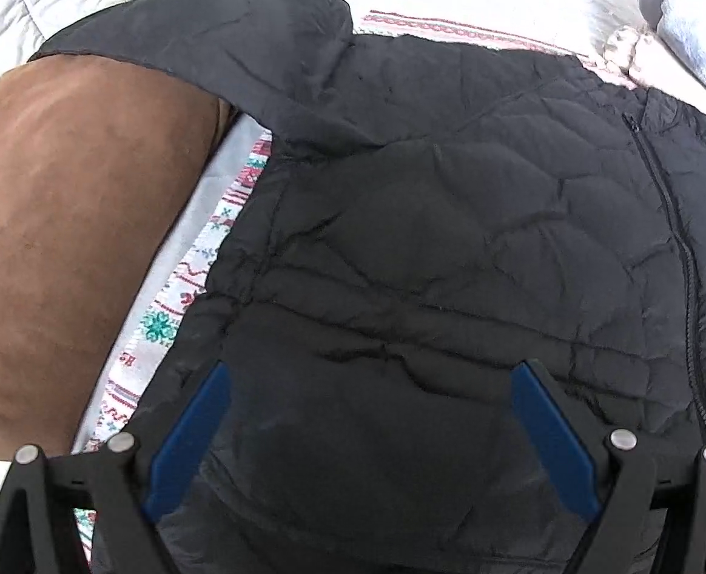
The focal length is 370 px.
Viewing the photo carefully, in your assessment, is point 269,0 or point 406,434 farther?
point 269,0

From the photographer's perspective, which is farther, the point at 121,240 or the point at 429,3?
the point at 429,3

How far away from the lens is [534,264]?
17.3 centimetres

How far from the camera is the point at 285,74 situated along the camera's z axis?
0.20 meters

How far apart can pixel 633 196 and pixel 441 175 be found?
0.15 meters

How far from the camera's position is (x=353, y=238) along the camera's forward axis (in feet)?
0.59

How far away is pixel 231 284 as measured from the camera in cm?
17.5

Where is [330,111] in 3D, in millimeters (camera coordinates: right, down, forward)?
(-15, -108, 212)

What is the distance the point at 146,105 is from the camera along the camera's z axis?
0.598 feet

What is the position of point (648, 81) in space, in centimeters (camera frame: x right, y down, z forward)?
(37.9, -26.2, 30.9)

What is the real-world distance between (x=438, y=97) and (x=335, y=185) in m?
0.12

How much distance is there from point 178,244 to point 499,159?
20.6cm

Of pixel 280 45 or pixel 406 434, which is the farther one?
pixel 280 45

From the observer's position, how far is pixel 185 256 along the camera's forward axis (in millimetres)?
203

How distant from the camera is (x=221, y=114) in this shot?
0.759 feet

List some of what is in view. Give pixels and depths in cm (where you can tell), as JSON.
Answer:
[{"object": "black quilted jacket", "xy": [444, 216], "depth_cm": 18.7}, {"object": "patterned sheet", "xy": [183, 295]}, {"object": "brown cushion", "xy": [50, 221]}]

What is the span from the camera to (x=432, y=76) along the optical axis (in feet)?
0.87

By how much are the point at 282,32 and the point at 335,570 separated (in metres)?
0.29
